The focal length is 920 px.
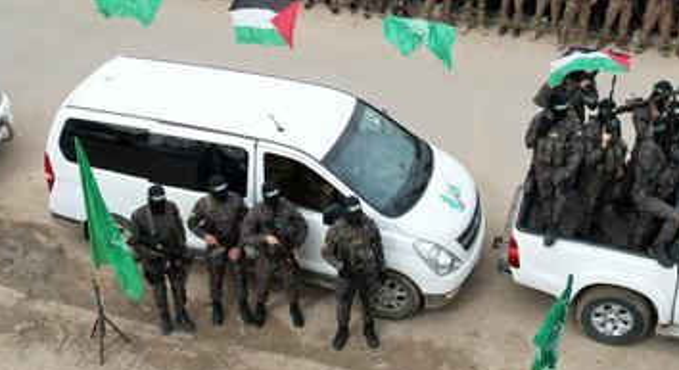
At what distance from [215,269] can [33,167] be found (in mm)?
3864

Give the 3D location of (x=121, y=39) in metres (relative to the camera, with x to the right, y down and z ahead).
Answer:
(-3.41, -2.28, 14.33)

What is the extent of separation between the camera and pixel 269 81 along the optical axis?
9393mm

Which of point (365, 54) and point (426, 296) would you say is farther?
point (365, 54)

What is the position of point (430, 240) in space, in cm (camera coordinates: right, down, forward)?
(82, 50, 842)

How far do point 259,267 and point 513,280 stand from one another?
8.31 ft

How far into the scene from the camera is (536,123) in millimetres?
8674

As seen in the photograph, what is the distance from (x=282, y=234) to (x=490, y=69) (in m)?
6.27

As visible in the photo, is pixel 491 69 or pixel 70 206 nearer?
pixel 70 206

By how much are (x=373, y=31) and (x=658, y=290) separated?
7.72 metres

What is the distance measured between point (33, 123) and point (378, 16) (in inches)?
234

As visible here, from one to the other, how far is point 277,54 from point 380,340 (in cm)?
641

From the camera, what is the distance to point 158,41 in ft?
47.1

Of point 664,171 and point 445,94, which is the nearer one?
point 664,171

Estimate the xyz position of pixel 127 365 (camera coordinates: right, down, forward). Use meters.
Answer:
(-1.92, 1.62, 8.37)

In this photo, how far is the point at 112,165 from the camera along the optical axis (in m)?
8.96

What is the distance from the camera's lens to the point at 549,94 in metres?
8.92

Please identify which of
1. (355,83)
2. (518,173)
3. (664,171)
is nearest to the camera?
(664,171)

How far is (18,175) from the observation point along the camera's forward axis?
36.3ft

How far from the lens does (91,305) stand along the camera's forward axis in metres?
9.11

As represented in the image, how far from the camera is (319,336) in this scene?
877cm

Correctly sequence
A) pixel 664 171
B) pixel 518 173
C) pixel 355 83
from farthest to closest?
pixel 355 83
pixel 518 173
pixel 664 171

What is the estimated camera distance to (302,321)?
883 centimetres
